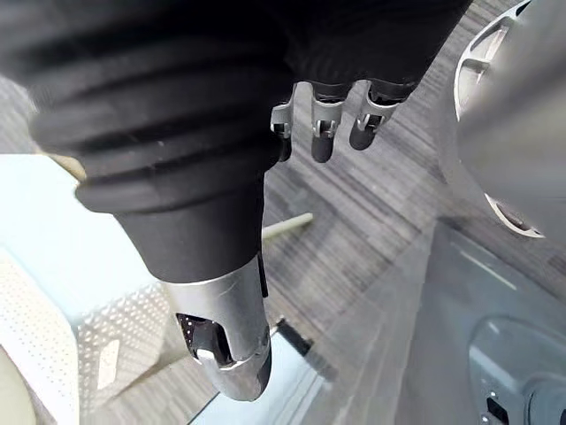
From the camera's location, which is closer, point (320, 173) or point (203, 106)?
point (203, 106)

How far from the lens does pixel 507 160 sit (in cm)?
19.8

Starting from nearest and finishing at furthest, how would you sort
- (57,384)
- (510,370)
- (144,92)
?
(144,92) < (510,370) < (57,384)

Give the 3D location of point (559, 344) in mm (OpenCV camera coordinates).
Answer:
(381, 165, 352)

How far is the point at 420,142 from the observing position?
0.56m

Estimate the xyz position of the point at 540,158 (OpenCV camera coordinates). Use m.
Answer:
(0.167, -0.040, 0.167)

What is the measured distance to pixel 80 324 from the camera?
270 millimetres

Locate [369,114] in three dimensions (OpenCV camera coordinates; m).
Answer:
(0.049, -0.056, 0.141)

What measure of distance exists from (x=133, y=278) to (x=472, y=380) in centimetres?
36.4

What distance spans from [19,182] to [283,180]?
518 millimetres

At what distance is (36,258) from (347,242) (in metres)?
0.58

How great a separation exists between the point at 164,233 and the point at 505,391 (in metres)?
0.31

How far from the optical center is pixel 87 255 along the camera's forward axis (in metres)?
0.33

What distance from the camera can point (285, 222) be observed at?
2.187ft

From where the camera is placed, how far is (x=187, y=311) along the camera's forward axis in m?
0.07

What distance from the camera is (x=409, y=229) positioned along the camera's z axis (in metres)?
0.60

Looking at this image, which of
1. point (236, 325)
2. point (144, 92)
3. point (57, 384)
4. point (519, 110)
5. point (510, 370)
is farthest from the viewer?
point (57, 384)

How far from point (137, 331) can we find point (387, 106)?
369 mm

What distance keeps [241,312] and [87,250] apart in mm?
354

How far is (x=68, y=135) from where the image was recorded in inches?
1.89

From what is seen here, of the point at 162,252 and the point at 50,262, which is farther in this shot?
the point at 50,262

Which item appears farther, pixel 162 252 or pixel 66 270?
pixel 66 270

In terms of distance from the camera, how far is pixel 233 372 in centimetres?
7.5
